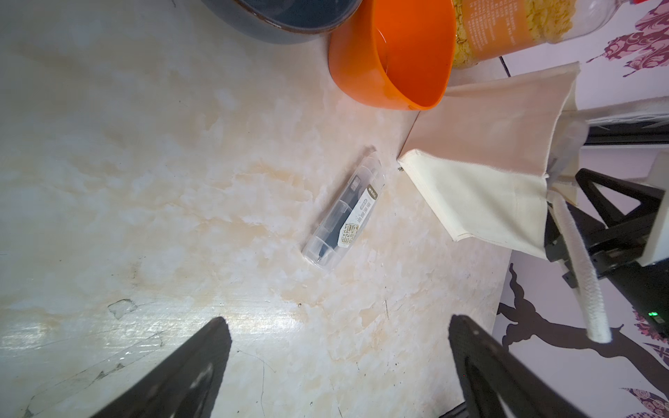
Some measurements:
Measured only along the gripper's pointing direction, how far away from the fingertips is the orange square cup @ x=398, y=54? 24.3 cm
Lining up with the cream boxy tote bag @ x=481, y=145 — what's the left/right and up/down move for the gripper? 15.2 cm to the right, 2.6 cm up
If the gripper were to line up with the orange square cup @ x=398, y=54, would it shift left or right? right
